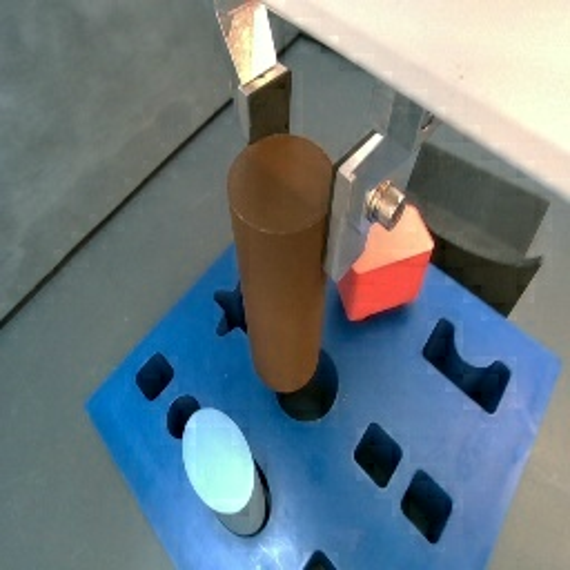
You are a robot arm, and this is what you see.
Input: i need the depth for the surface at 165,455
Output: 21.8 cm
Input: i need the depth for the surface at 562,344
Output: 28.5 cm
Input: i need the depth for the surface at 183,83
Output: 43.0 cm
Input: i need the depth for the surface at 121,504
Output: 25.4 cm
Input: i need the depth for the surface at 446,297
Output: 25.5 cm
Input: i need the depth for the surface at 321,181
Output: 12.5 cm
Input: How far from the surface at 446,297 is the surface at 183,83?
Output: 35.6 cm
